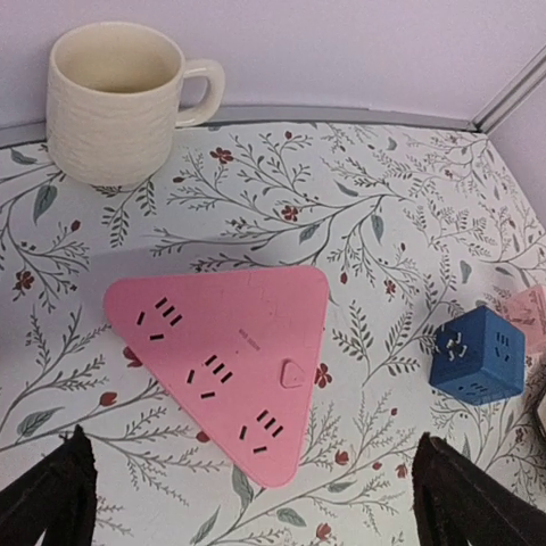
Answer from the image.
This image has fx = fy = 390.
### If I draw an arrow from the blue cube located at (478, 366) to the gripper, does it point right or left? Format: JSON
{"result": "left"}

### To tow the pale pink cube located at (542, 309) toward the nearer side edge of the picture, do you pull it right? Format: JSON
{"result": "yes"}

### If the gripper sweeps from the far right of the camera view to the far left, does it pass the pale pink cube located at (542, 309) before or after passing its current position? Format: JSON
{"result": "before"}

